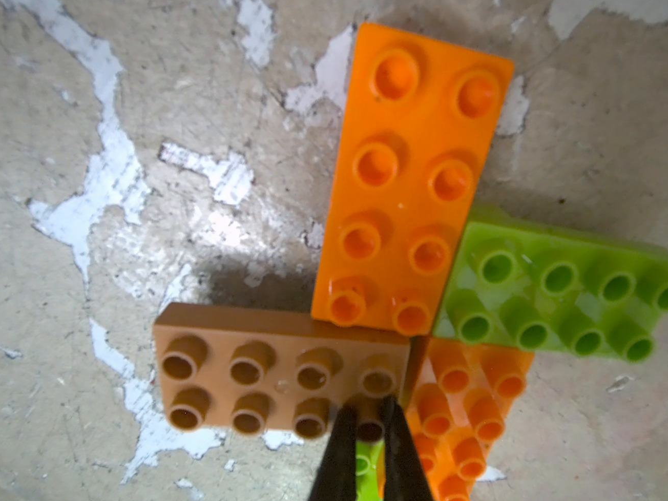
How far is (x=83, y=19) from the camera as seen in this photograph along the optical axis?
0.079m

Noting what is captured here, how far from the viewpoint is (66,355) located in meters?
0.120

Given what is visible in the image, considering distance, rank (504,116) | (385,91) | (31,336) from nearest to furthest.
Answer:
1. (385,91)
2. (504,116)
3. (31,336)

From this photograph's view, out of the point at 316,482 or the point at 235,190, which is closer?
the point at 316,482

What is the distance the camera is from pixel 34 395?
0.127 meters

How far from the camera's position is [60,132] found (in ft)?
0.296

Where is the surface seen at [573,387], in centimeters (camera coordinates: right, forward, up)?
(9.1, 12.5, -4.8)

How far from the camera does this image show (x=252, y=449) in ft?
0.456

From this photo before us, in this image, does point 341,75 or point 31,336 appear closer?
point 341,75

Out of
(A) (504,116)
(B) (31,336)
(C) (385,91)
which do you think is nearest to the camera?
(C) (385,91)

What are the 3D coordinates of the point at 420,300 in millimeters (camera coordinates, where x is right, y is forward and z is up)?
(21, 82, -11)

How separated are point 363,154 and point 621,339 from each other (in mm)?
83

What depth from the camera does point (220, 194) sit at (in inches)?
3.78

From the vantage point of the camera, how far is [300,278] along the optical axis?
0.350 feet

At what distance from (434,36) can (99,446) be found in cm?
16.8

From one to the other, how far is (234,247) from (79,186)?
1.62 inches

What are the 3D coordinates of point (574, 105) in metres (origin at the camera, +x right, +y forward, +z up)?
(0.064, 0.084, 0.036)

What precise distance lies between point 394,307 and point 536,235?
3.7 cm

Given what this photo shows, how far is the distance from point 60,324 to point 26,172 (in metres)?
0.045

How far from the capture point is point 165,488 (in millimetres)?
148

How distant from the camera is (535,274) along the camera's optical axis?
79mm

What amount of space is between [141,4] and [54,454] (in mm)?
146

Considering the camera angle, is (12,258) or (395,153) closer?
(395,153)
